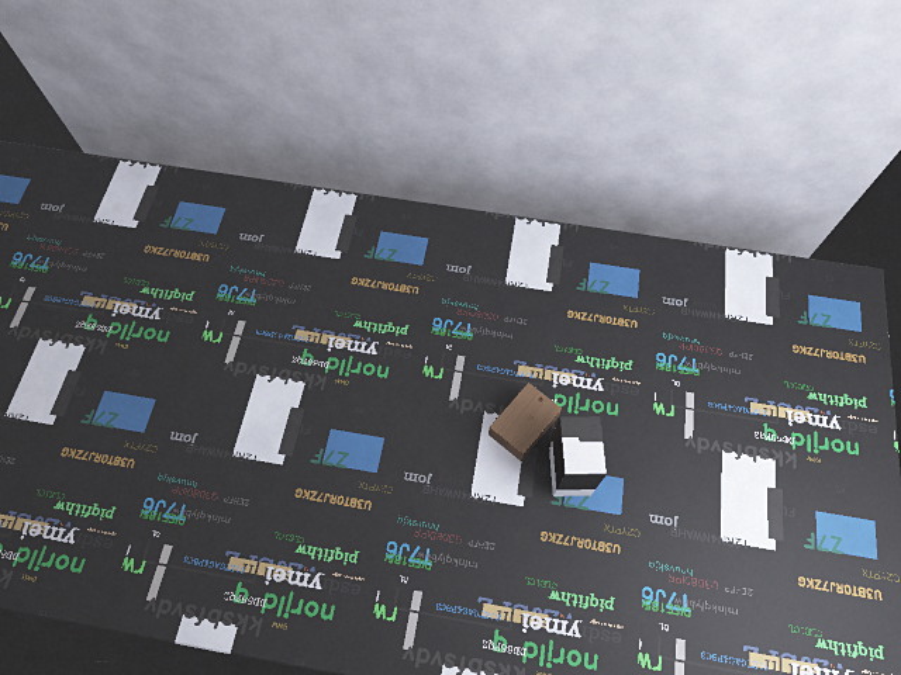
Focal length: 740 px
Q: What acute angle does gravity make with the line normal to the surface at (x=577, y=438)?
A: Approx. 0°
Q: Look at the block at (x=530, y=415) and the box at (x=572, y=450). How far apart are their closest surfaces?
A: Approx. 1.1 centimetres
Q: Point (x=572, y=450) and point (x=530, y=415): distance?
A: Approx. 9.9 centimetres
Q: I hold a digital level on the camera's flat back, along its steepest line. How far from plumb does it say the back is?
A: Approx. 65°
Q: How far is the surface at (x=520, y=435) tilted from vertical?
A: Approx. 90°
